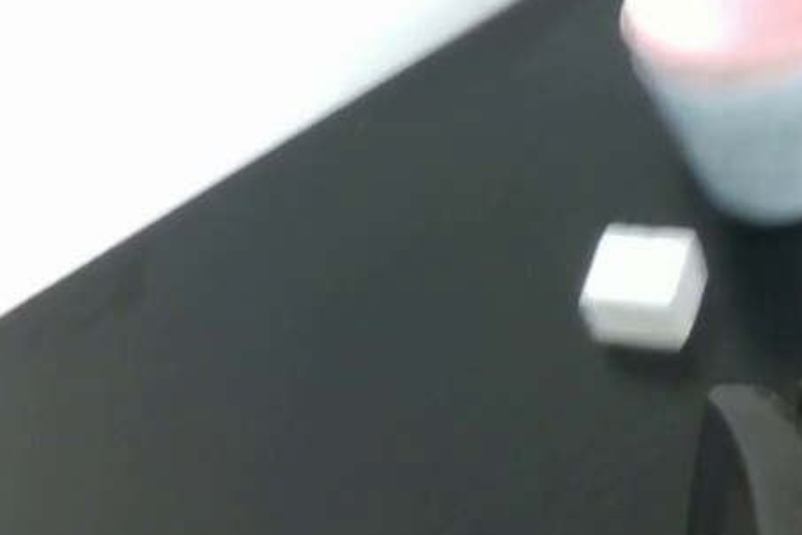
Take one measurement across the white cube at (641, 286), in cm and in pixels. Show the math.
Actual size: about 4.4 cm
Edges: (586, 279), (701, 295)
Size in pixels = sqrt((701 - 586)^2 + (295 - 279)^2) = 116 px
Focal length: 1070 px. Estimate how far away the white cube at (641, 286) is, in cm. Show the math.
Distance from the camera = focal length * actual size / size in pixels = 1070 * 4.4 / 116 = 40.6 cm
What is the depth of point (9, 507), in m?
0.490
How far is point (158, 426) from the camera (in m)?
0.490
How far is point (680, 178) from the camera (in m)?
0.477
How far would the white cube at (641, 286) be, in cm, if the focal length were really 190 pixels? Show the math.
Distance from the camera = focal length * actual size / size in pixels = 190 * 4.4 / 116 = 7.2 cm
